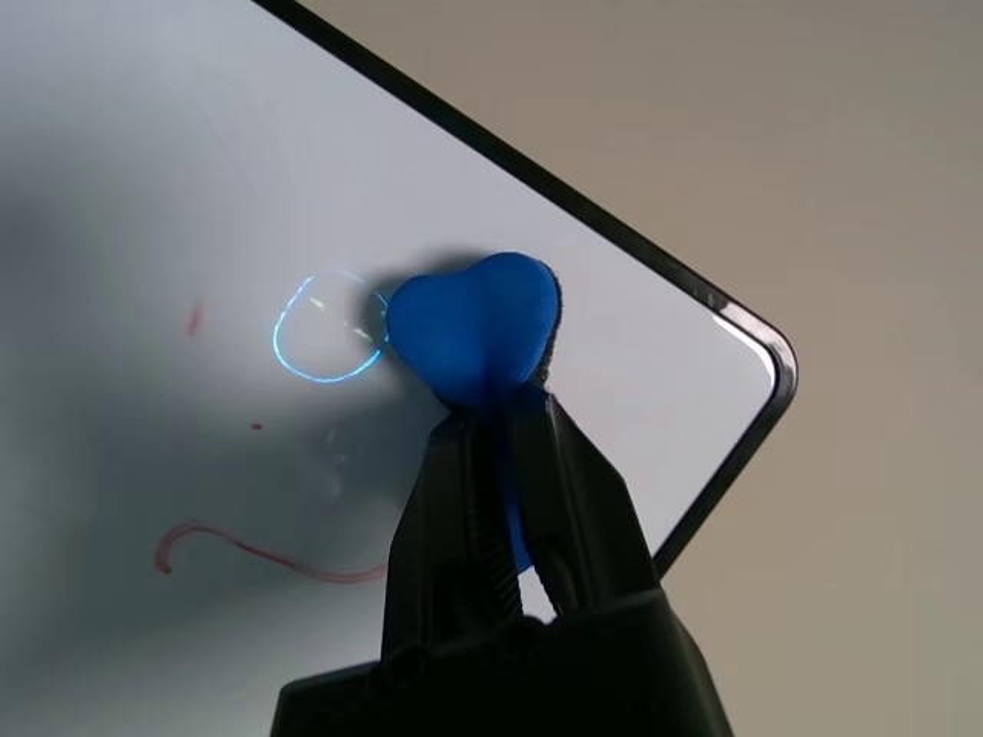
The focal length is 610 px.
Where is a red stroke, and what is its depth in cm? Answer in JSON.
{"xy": [162, 556], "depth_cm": 16.9}
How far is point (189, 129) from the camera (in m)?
0.156
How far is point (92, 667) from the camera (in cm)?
17.2
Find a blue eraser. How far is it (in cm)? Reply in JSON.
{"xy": [472, 330], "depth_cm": 13.4}
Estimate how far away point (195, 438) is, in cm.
16.5
